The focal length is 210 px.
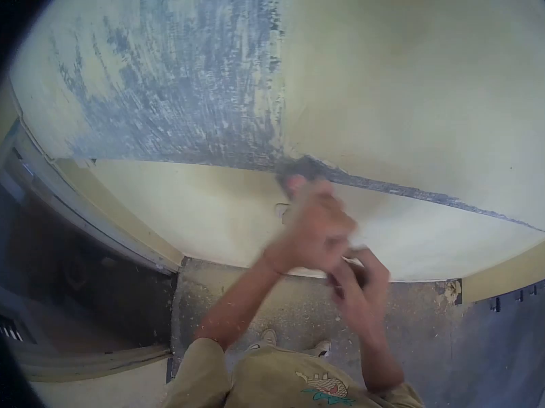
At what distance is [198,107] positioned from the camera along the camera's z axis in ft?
0.654

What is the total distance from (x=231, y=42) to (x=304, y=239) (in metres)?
0.214

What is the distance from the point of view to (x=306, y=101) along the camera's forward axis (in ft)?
0.587

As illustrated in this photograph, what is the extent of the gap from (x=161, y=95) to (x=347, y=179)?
25.7 cm

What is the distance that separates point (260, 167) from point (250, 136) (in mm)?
58

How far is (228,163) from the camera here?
0.931ft

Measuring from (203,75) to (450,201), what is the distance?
0.386 metres

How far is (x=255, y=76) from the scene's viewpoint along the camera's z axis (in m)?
0.162

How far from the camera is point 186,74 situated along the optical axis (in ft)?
0.530

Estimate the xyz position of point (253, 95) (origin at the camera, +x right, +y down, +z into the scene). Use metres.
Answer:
(-0.021, -0.103, 0.181)

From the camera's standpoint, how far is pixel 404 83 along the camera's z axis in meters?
0.143

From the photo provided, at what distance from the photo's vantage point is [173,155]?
0.282m

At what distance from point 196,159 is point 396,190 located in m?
0.292

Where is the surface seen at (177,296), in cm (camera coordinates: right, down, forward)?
(-73.1, 67.7, 135.0)

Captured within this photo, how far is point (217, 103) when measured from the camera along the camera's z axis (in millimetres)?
193

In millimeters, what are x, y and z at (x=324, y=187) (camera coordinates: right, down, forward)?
(61, -19, 242)

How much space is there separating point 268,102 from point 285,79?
31 mm

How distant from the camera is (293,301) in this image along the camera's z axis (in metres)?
1.349
